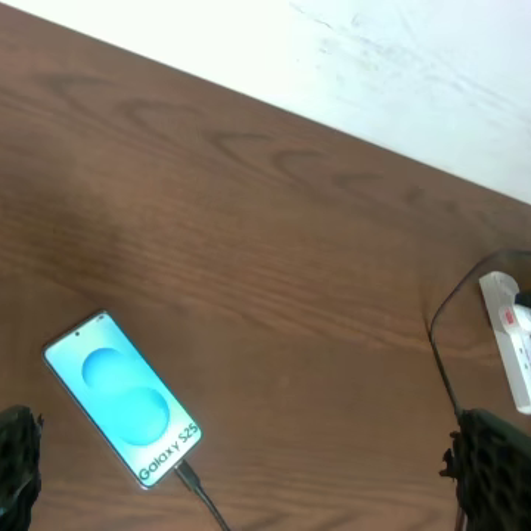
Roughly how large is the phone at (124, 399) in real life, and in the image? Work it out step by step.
True size: about 14.3 cm
Opposite edges: (71, 332), (176, 464)
Apparent size = sqrt((176 - 71)^2 + (464 - 332)^2) = 169 px
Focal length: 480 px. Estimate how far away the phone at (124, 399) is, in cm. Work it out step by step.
Distance = focal length * true size / apparent size = 480 * 14.3 / 169 = 40.6 cm
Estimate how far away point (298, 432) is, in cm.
47.8
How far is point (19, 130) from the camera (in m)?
0.488
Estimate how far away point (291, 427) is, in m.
0.478
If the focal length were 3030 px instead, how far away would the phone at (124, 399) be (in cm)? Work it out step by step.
Distance = focal length * true size / apparent size = 3030 * 14.3 / 169 = 256.4 cm
